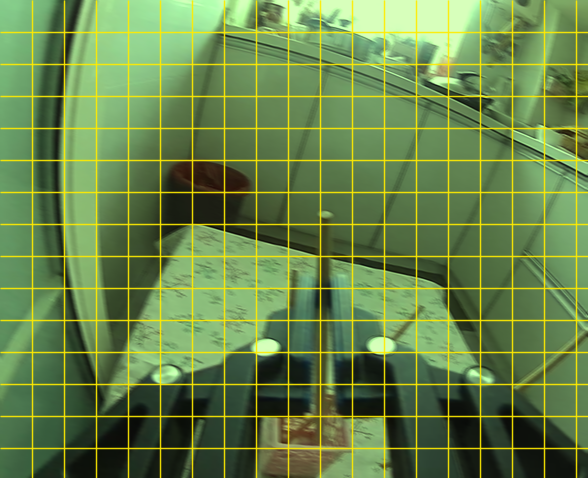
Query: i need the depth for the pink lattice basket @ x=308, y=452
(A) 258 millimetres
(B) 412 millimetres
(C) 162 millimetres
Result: A
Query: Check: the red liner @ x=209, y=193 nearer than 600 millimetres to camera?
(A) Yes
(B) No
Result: B
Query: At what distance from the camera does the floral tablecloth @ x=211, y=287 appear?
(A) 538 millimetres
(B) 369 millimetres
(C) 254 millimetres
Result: A
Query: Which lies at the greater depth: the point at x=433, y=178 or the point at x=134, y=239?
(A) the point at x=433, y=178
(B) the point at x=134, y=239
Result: A
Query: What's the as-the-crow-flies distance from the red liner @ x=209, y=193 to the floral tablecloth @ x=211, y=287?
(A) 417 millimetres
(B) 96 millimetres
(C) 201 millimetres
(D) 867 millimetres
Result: A
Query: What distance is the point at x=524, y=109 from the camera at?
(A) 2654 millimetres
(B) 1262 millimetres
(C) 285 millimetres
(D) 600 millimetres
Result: B
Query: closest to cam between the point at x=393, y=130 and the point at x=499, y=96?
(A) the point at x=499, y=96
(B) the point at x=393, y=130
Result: B
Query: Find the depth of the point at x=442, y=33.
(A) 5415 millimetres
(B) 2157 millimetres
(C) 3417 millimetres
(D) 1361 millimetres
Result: D
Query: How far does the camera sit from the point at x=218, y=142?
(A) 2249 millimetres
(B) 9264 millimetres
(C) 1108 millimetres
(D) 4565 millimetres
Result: C
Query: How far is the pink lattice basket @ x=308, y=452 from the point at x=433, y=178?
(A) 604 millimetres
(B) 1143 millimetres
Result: B
